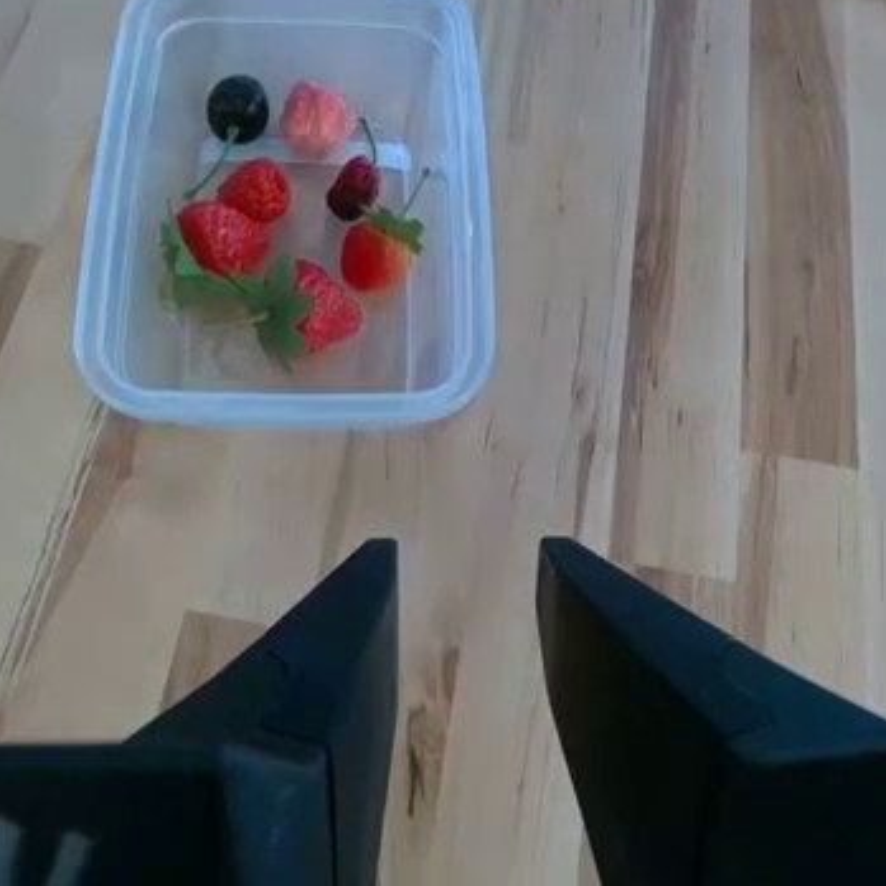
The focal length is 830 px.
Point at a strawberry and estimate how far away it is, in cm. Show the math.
Location: (316, 123)
Endpoints: (299, 154), (331, 90)
Size in the image = sqrt((331 - 299)**2 + (154 - 90)**2) = 72 px
True size ~ 2.7 cm
Depth = focal length * true size / size in the image = 830 * 2.7 / 72 = 31.1 cm
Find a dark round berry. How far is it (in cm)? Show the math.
Location: (237, 102)
Endpoints: (237, 77), (237, 140)
Size in the image = 140 - 77 = 63 px
True size ~ 2.4 cm
Depth = focal length * true size / size in the image = 830 * 2.4 / 63 = 31.6 cm
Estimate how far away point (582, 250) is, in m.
0.313
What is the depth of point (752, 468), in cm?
29.0
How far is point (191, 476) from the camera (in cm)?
27.7
